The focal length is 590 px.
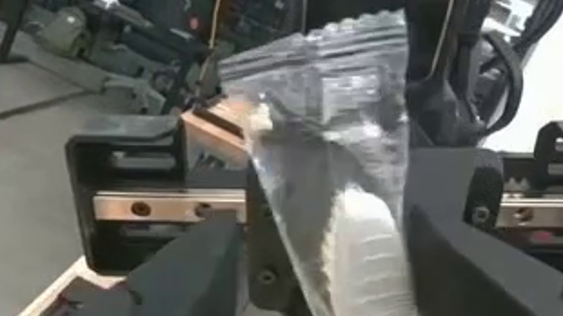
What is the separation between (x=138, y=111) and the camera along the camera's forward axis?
487.1 cm

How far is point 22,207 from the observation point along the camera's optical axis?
268.6 cm

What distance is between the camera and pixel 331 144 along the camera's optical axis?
0.348 feet

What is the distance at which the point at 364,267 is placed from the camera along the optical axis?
105mm

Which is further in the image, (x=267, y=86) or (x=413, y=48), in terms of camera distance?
(x=413, y=48)

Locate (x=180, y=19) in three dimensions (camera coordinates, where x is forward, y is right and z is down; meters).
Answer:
(4.745, -0.821, -1.135)

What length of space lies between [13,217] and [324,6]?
8.922 feet

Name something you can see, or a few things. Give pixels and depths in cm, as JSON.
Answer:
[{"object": "wrapped toothbrush", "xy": [347, 253], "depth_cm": 10.5}]

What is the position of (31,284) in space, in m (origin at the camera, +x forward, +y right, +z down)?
(2.220, -0.938, 0.473)

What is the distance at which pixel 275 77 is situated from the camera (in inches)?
4.32

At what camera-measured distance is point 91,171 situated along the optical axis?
0.605ft

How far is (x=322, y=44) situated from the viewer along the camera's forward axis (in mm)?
107

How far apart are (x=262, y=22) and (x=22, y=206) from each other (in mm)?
2676

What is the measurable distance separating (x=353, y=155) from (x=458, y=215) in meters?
0.067

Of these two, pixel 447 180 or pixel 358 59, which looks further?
pixel 447 180

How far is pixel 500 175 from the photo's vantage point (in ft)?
0.539

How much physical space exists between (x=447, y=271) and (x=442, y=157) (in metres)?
0.081
